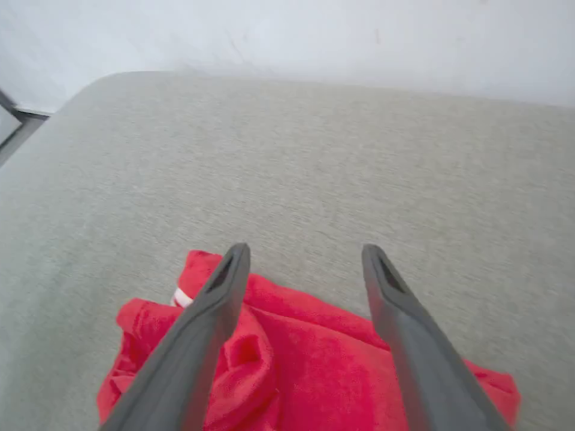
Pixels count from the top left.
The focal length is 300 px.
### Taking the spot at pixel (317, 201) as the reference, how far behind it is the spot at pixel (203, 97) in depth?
0.162 meters

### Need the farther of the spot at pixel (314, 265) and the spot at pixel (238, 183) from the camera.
the spot at pixel (238, 183)

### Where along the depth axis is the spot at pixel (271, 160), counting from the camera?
0.294 meters

